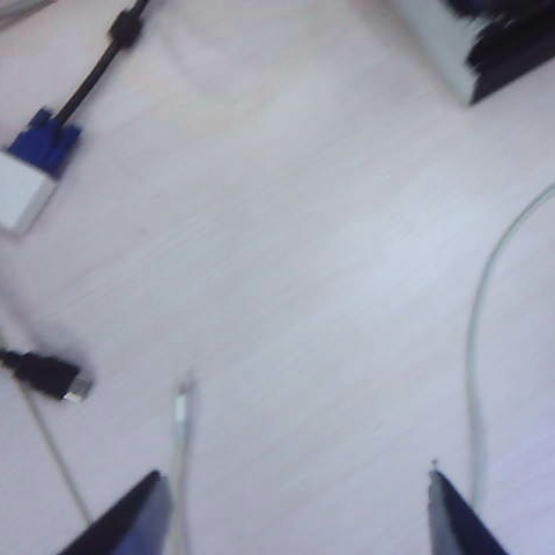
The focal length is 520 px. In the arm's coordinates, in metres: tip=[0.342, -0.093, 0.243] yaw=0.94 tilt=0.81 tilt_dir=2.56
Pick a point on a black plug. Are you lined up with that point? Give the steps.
Black plug: at (53, 375)
Spot straight below the gripper: (343, 457)
Gap right in the image ≈ -0.162 m
Gap up in the image ≈ 0.041 m
Image right, in the arm's axes = (cos(yaw), sin(yaw)) = (cos(0.94), sin(0.94)) = (0.590, 0.808)
Image up, in the arm's axes = (-sin(yaw), cos(yaw)) = (-0.808, 0.590)
Move = gap right × image right + gap up × image up = -0.162 × (0.590, 0.808) + 0.041 × (-0.808, 0.590) = (-0.129, -0.107) m
Target = tip + move = (0.342, -0.093) + (-0.129, -0.107) = (0.213, -0.200) m
Distance to move = √((-0.129)² + (-0.107)²) = 0.168 m
Lined up (within 0.02 m)? 0.168 ≥ 0.02, so no
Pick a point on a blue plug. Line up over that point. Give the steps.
Blue plug: at (44, 143)
Spot straight below the gripper: (343, 457)
Gap right in the image ≈ -0.188 m
Gap up in the image ≈ 0.181 m
Image right, in the arm's axes = (cos(yaw), sin(yaw)) = (cos(0.94), sin(0.94)) = (0.590, 0.808)
Image up, in the arm's axes = (-sin(yaw), cos(yaw)) = (-0.808, 0.590)
Move = gap right × image right + gap up × image up = -0.188 × (0.590, 0.808) + 0.181 × (-0.808, 0.590) = (-0.257, -0.045) m
Target = tip + move = (0.342, -0.093) + (-0.257, -0.045) = (0.085, -0.138) m
Distance to move = √((-0.257)² + (-0.045)²) = 0.261 m
Lined up already (within 0.02 m)? 0.261 ≥ 0.02, so no
